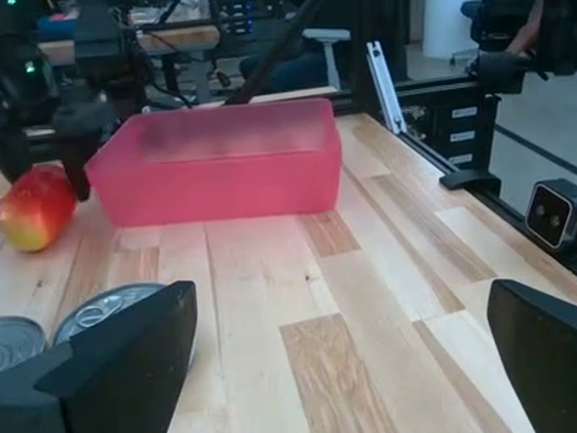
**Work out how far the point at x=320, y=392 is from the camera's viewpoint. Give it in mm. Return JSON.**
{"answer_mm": 280}

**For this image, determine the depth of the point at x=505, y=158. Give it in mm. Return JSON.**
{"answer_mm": 2516}

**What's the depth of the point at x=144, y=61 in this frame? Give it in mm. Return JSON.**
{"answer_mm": 659}

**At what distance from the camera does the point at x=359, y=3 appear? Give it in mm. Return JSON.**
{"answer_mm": 665}

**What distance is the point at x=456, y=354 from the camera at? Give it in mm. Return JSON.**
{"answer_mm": 294}

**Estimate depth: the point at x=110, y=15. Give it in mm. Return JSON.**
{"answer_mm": 602}

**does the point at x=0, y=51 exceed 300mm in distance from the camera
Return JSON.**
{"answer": true}

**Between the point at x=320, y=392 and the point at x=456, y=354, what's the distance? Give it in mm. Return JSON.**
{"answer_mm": 92}

